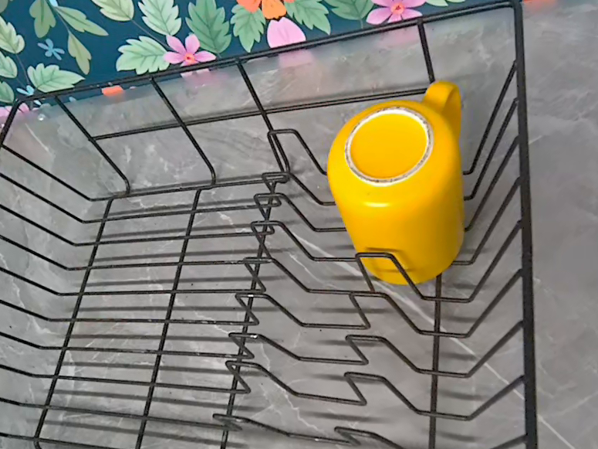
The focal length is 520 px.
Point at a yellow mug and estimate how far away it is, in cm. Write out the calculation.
Position in the image: (397, 192)
Opposite edges: (330, 186), (462, 183)
Span in the image = sqrt((462 - 330)^2 + (186 - 183)^2) = 132 px
Physical span ≈ 7.6 cm
Distance = focal length * physical span / span in the image = 520 * 7.6 / 132 = 29.9 cm
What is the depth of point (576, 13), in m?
0.443
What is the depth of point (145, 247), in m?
0.518
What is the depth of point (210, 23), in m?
0.565
